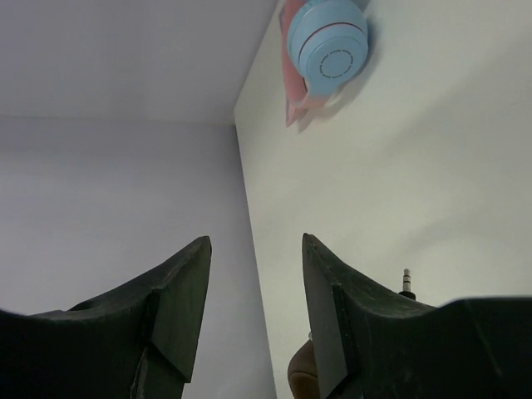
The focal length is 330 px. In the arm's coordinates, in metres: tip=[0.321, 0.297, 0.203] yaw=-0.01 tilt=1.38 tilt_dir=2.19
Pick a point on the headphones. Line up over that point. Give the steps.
Headphones: at (324, 32)
Spot straight below the gripper: (525, 233)
Gap right in the picture ≈ -0.116 m
Gap up in the picture ≈ 0.179 m
Picture right, in the arm's axes = (cos(yaw), sin(yaw)) = (cos(-0.01), sin(-0.01)) = (1.000, -0.010)
Picture up, in the arm's axes = (-sin(yaw), cos(yaw)) = (0.010, 1.000)
Move = gap right × picture right + gap up × picture up = -0.116 × (1.000, -0.010) + 0.179 × (0.010, 1.000) = (-0.114, 0.180) m
Goal = tip + move = (0.321, 0.297) + (-0.114, 0.180) = (0.207, 0.477) m
Length of the move = √((-0.114)² + 0.180²) = 0.213 m
Lined up before the move (within 0.02 m)? 0.213 ≥ 0.02, so no
